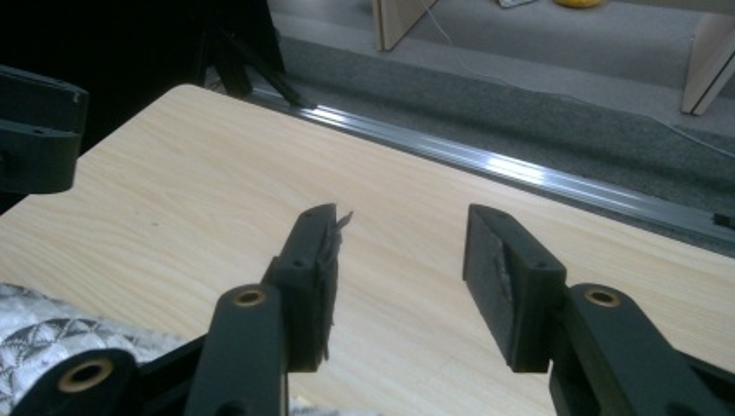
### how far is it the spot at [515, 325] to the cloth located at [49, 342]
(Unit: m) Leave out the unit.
0.141

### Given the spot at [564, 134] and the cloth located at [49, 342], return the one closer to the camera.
cloth located at [49, 342]

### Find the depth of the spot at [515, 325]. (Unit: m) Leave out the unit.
0.076

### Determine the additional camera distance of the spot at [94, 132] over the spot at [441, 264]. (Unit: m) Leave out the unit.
0.760

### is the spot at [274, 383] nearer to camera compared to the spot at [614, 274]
Yep

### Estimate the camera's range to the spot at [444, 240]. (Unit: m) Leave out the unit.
0.352

